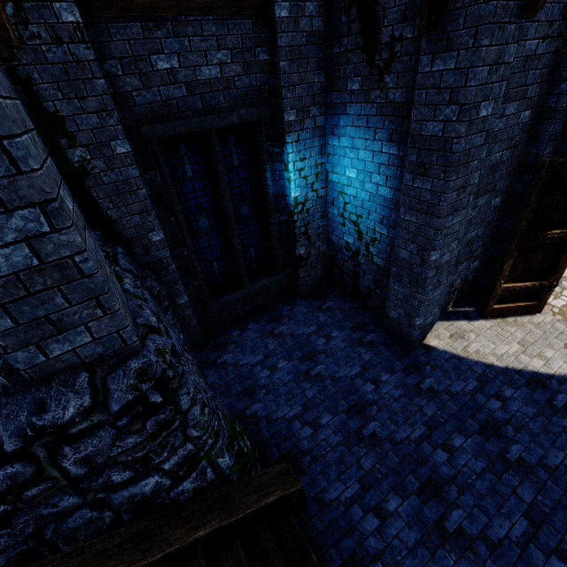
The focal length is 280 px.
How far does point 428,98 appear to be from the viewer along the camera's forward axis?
3871 mm

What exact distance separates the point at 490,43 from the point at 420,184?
171 centimetres

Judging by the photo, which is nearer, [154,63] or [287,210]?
[154,63]

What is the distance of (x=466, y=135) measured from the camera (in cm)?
375

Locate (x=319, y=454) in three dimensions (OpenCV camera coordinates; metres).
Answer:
(0.58, 2.79, 4.61)

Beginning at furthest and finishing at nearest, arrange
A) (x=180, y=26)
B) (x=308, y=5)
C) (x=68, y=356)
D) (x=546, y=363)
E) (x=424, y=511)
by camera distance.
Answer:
(x=546, y=363) → (x=308, y=5) → (x=180, y=26) → (x=424, y=511) → (x=68, y=356)

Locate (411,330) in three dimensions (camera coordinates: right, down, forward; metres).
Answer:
(2.64, 0.96, 5.84)

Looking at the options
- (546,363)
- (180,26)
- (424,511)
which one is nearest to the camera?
(424,511)

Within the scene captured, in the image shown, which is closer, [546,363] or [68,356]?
[68,356]

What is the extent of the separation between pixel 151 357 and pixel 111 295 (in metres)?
0.72

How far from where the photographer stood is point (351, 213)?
649 cm

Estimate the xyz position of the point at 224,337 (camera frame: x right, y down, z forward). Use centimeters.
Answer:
(-145, 134, 698)

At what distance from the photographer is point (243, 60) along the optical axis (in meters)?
4.87

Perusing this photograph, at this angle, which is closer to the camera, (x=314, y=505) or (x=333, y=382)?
(x=314, y=505)

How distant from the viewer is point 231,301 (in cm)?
694

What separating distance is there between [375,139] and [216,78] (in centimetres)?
295

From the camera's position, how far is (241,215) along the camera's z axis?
21.6 ft

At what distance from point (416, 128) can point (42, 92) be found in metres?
5.06

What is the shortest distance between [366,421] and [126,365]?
413 cm

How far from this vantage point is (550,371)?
212 inches

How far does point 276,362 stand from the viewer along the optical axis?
6.21 metres

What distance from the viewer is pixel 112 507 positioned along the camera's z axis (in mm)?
2896

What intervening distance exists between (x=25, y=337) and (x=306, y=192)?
557 cm
